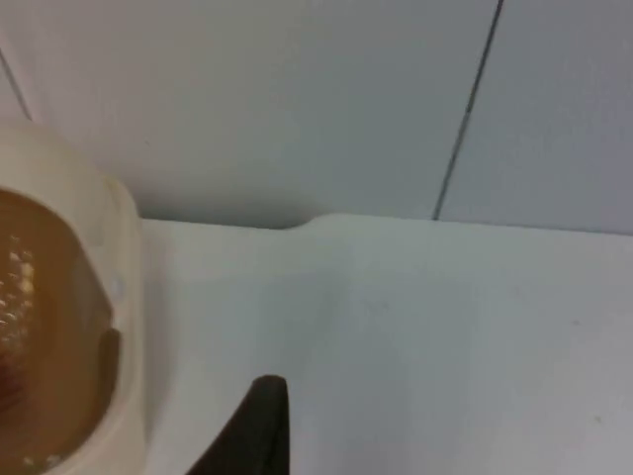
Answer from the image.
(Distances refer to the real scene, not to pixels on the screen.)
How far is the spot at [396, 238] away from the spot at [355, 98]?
16.8 centimeters
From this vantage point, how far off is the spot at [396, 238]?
62.0 centimeters
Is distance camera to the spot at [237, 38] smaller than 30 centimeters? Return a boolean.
false
